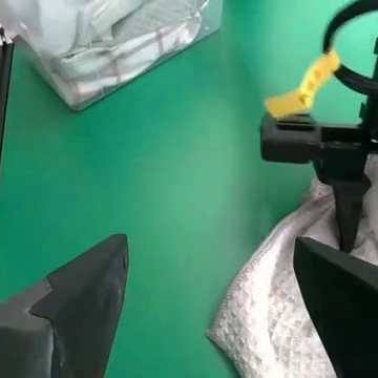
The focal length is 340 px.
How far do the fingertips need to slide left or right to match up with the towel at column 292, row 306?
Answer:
6.9 centimeters right.
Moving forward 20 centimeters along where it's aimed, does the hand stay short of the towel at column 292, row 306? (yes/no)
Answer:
No.
